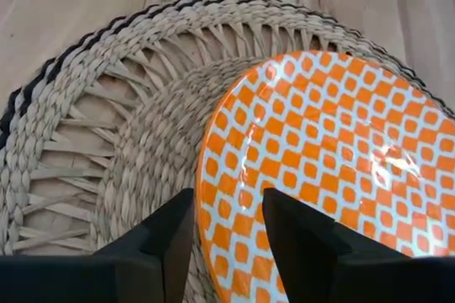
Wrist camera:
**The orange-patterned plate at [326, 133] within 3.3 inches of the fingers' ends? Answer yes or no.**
No

